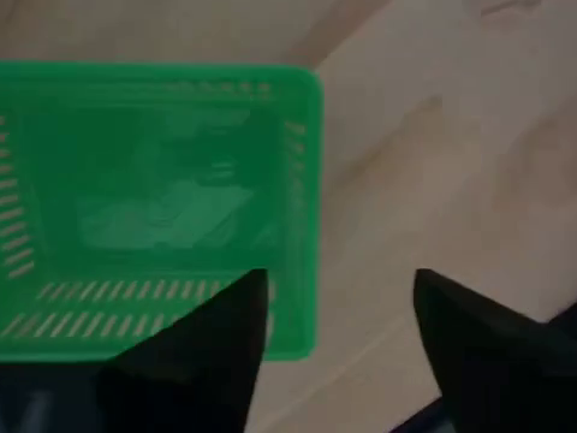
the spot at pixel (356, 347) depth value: 0.234 m
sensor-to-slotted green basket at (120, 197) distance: 0.201 m
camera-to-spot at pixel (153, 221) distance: 0.206 m
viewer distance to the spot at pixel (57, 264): 0.209 m
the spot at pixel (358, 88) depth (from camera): 0.186 m
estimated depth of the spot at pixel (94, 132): 0.189 m
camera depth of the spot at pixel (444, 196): 0.203 m
